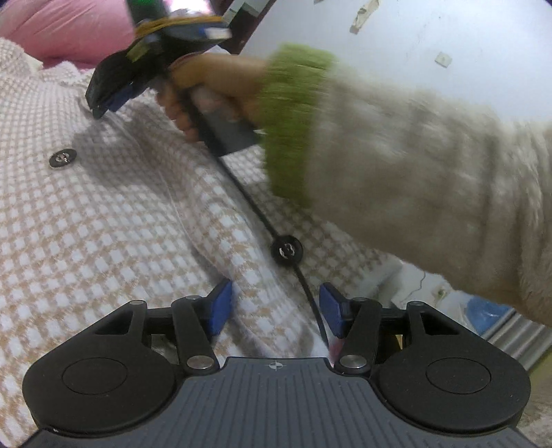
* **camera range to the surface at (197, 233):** 0.175 metres
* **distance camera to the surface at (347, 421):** 0.041 metres
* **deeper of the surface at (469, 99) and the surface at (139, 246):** the surface at (469, 99)
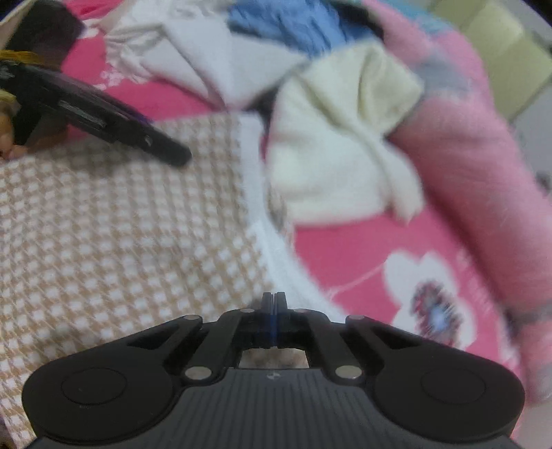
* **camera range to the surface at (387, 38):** 0.341 metres
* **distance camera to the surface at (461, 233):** 0.465 metres
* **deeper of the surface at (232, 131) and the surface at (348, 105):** the surface at (348, 105)
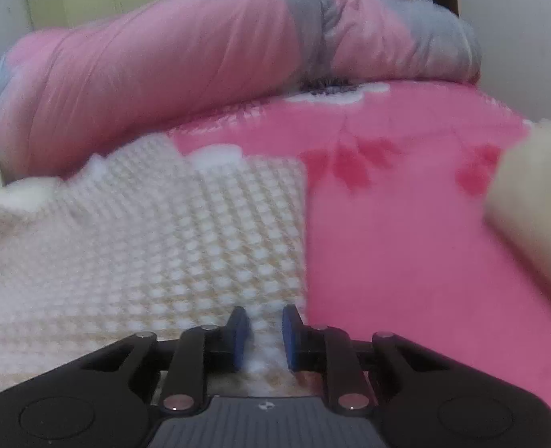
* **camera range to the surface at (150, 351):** 0.074 metres
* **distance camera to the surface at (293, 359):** 0.087 metres
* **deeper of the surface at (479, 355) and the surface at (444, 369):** the surface at (479, 355)
